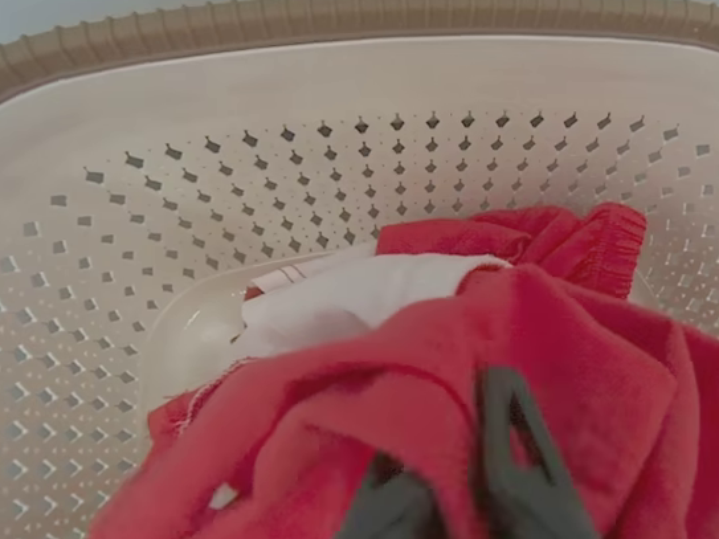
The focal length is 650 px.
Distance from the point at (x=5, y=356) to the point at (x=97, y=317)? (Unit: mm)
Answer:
I get 40 mm.
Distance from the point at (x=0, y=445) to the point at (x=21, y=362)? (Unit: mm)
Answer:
I get 27 mm.
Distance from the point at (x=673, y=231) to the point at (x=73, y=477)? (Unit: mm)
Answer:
I get 255 mm.
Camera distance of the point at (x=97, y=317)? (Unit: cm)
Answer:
25.6 cm, roughly.
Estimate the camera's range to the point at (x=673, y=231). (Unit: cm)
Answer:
I'd estimate 26.7 cm.
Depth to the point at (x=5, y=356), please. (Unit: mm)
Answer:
Roughly 220 mm from the viewpoint.
